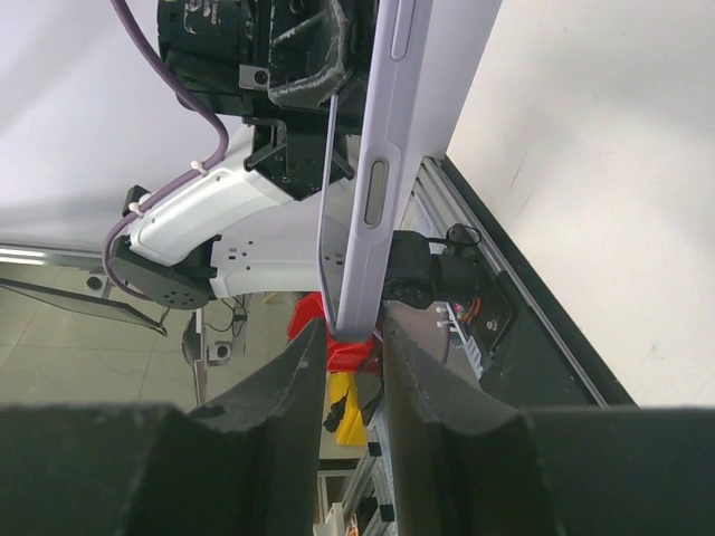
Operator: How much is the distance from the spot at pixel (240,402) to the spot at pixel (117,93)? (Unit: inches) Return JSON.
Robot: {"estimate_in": 28.3}
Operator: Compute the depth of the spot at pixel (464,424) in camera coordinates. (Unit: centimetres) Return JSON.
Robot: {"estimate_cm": 6.2}
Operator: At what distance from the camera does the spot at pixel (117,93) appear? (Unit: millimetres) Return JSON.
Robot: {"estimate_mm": 642}
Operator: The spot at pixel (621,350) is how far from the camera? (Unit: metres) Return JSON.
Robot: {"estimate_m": 0.355}
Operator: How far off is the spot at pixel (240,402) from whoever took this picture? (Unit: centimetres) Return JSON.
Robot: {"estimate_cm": 7.9}
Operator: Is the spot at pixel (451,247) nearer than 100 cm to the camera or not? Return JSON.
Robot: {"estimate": true}
